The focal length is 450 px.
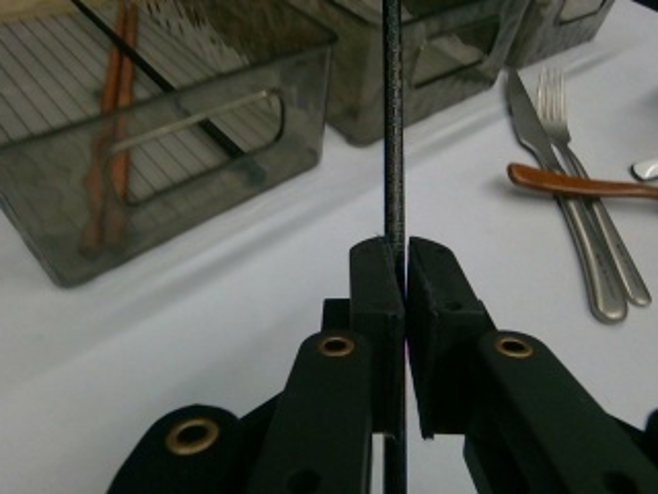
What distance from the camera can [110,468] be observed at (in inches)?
6.33

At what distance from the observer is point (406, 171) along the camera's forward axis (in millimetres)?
273

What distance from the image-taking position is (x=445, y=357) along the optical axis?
0.077 metres

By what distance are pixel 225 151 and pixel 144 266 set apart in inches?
3.38

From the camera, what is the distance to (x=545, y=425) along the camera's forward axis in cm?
5.3

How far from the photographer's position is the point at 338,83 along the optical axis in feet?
0.865

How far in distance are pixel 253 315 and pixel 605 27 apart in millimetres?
471

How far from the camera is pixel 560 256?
0.241 m

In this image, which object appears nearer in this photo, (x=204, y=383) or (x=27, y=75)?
(x=204, y=383)

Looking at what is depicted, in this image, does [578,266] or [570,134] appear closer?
[578,266]

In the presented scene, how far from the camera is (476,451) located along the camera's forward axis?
2.86 inches

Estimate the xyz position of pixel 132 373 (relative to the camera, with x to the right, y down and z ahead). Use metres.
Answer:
(-0.078, 0.050, 0.182)

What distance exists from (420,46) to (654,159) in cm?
18.5

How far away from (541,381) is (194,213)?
0.191 metres

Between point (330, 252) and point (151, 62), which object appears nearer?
point (330, 252)

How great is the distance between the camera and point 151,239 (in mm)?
215

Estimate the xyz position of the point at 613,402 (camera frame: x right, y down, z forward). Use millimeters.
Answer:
(127, 69, 190)
